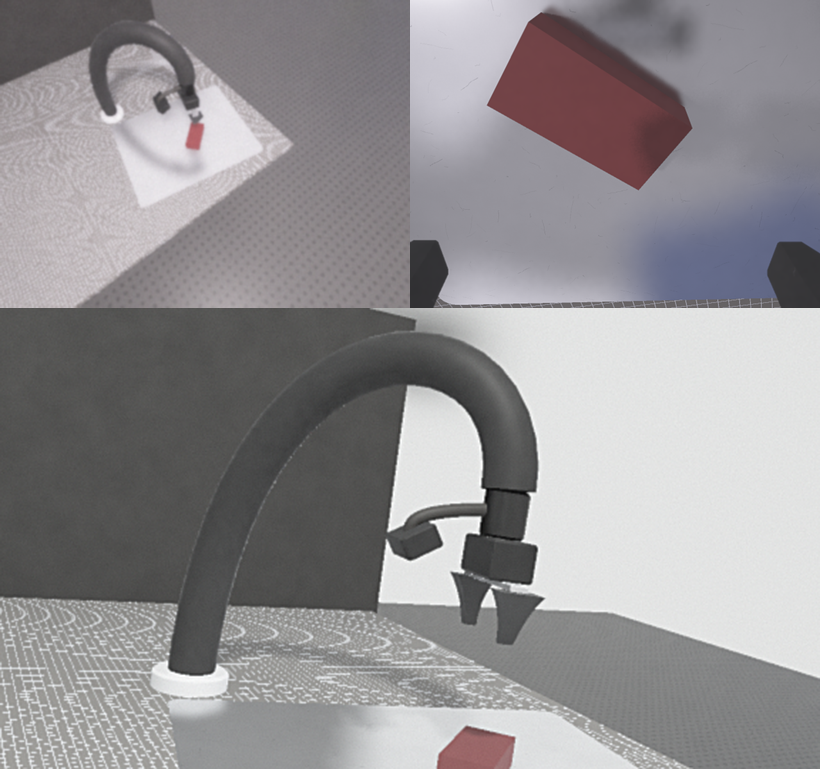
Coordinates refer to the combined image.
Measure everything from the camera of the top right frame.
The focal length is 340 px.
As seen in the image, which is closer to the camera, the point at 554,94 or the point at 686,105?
the point at 554,94

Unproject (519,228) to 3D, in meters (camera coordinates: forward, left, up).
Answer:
(0.289, 0.080, -0.062)

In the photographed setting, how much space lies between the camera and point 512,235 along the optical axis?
0.293 meters

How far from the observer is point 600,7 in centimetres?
20.0

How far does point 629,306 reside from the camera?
33.8 centimetres

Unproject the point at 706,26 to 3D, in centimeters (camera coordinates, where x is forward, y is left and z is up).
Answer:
(20.4, -5.4, 7.5)

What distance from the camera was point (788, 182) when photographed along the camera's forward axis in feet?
0.847

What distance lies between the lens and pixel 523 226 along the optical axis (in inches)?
11.32

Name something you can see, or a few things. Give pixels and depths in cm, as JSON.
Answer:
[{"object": "block", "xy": [588, 103], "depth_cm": 19.7}]

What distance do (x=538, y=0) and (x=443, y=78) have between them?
0.082 meters

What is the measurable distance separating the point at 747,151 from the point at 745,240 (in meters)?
0.088

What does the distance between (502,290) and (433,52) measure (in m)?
0.225

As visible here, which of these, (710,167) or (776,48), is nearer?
(776,48)

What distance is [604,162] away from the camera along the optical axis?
0.217 metres

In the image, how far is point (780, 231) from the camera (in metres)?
0.283

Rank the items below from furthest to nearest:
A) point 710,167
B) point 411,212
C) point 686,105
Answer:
point 411,212 > point 710,167 > point 686,105

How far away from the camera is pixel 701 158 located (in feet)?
0.819

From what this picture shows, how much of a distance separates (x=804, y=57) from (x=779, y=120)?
4.3cm
